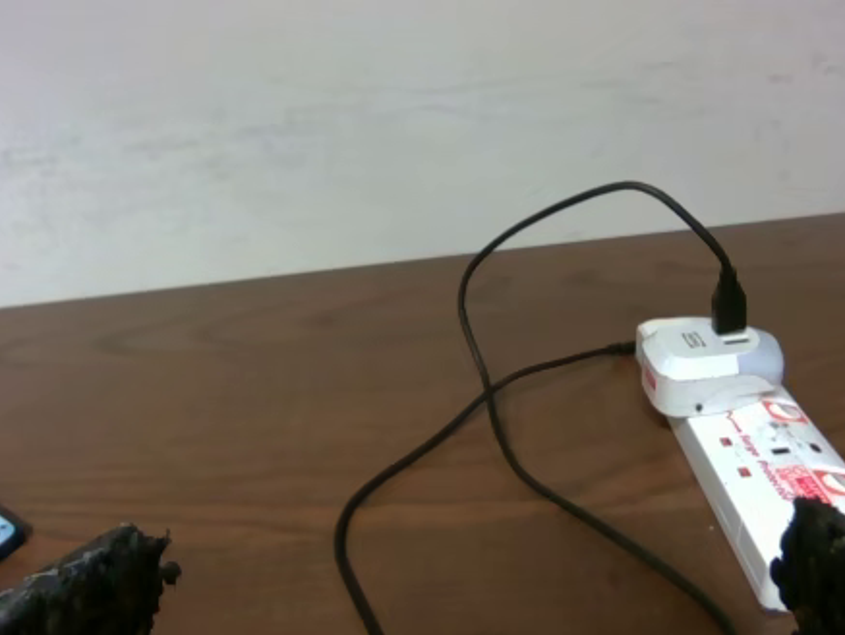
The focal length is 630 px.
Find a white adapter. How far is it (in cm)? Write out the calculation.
Location: (708, 370)
Endpoints: (642, 367), (782, 367)
Apparent size = 782 − 642 = 140 px
Real size ≈ 7.0 cm
Depth = focal length × real size ÷ apparent size = 630 × 7.0 ÷ 140 = 31.5 cm
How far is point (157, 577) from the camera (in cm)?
9.5
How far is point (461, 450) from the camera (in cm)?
37.1
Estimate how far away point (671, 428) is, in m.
0.363
